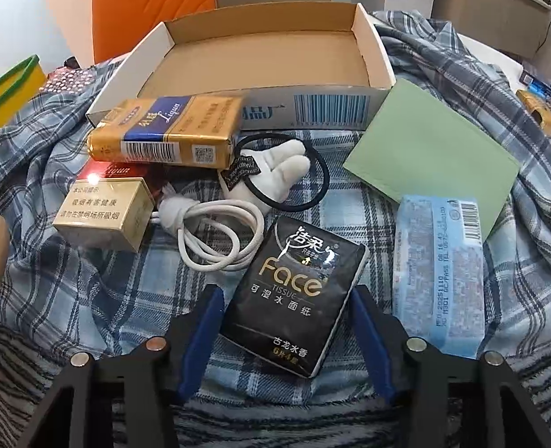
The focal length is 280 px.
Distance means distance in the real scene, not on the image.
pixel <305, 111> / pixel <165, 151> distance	3.7 in.
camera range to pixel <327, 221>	6.0 in.
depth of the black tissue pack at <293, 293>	4.4 in.
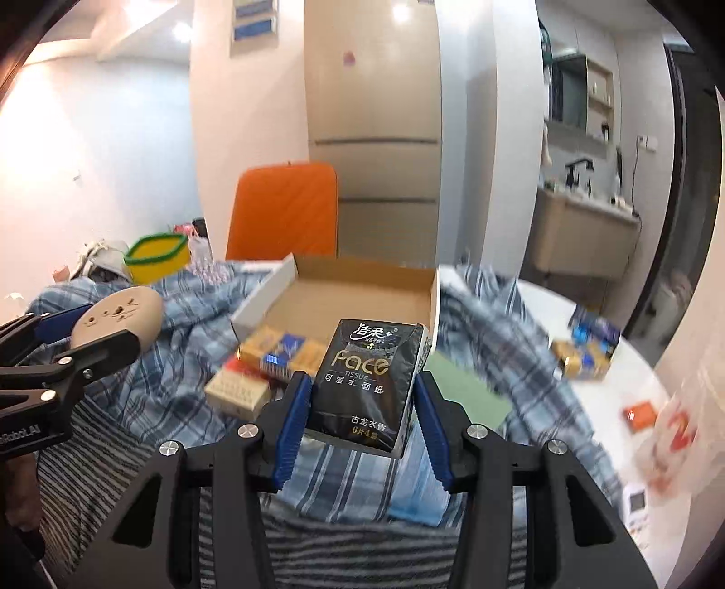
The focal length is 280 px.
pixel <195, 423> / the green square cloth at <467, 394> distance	10.7 in.
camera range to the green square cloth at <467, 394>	9.1 in.
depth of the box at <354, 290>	17.1 in.
